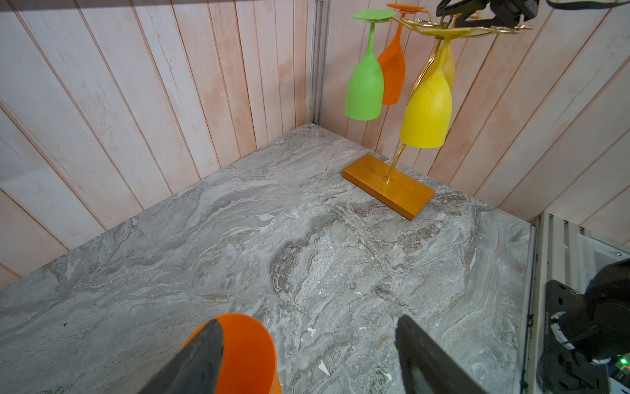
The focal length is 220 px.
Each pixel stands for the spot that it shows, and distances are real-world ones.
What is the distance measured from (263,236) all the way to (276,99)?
1.440ft

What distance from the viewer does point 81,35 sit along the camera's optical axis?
1.127 ft

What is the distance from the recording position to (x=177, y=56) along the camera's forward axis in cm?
45.3

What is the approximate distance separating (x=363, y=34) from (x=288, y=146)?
36.9cm

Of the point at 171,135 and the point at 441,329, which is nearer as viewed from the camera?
the point at 441,329

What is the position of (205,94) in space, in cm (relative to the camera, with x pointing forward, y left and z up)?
(52.6, 24.6, 24.3)

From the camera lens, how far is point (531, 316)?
15.19 inches

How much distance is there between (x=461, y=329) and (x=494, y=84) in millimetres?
513

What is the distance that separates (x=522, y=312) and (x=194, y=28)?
80.6 centimetres

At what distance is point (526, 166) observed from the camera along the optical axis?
0.55 meters

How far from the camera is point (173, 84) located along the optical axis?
466 millimetres

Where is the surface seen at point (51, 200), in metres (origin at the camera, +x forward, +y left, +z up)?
(0.394, 0.461, 0.005)

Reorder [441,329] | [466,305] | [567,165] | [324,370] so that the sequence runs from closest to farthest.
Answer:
[324,370], [441,329], [466,305], [567,165]

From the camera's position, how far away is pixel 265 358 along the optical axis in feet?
0.65

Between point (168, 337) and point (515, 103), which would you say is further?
point (515, 103)

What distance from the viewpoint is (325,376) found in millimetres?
314

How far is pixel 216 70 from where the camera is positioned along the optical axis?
52.3 cm

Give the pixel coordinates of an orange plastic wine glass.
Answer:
[245,352]
